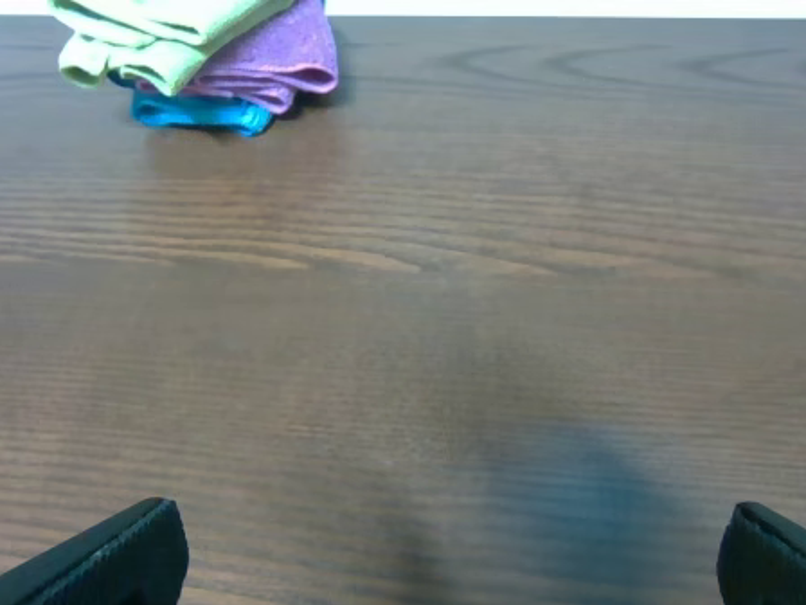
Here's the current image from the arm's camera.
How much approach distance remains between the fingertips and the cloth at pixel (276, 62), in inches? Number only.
13.7
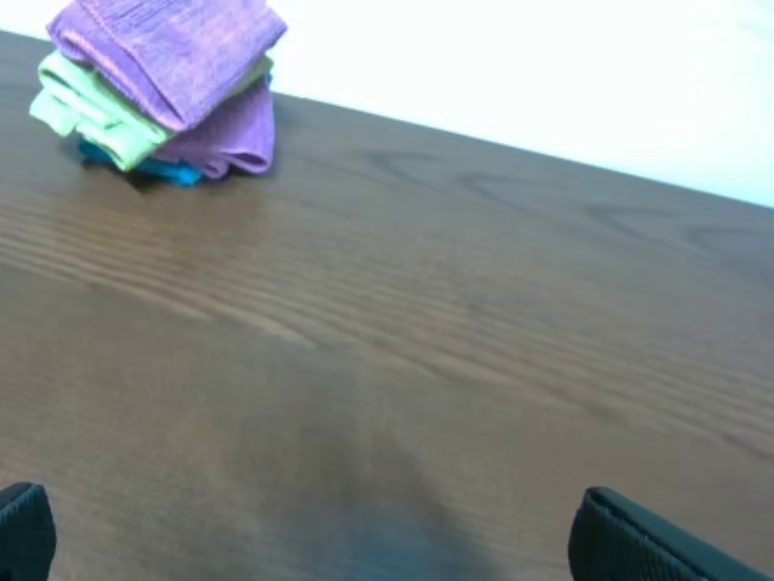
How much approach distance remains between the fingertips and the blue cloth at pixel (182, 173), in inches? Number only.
14.0
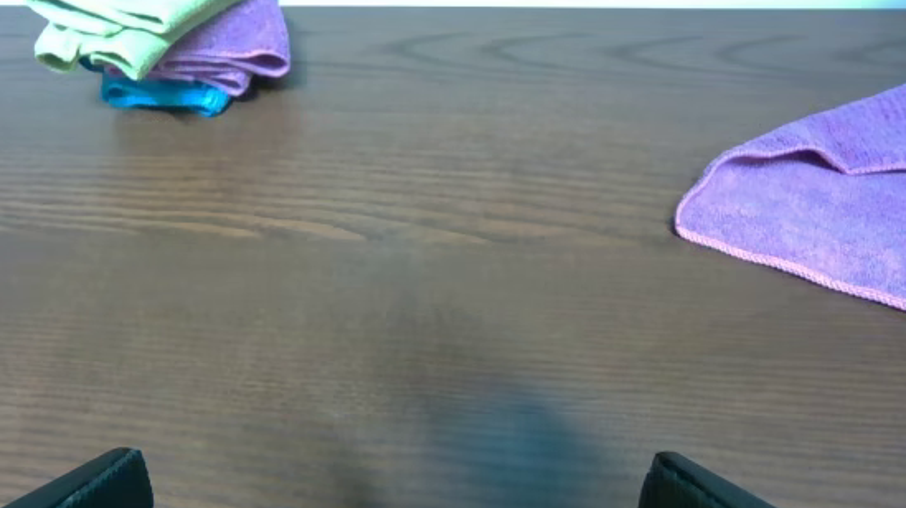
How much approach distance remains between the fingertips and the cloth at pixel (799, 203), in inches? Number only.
9.8
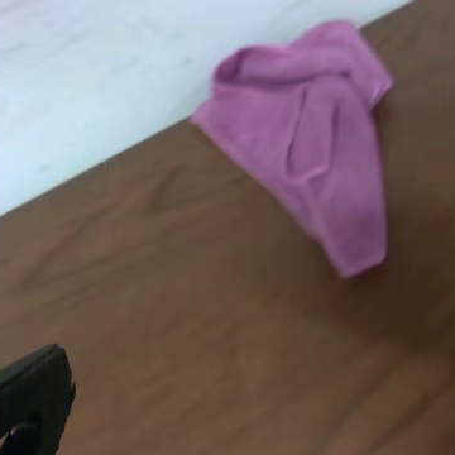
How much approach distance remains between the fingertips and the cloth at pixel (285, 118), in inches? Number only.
10.9
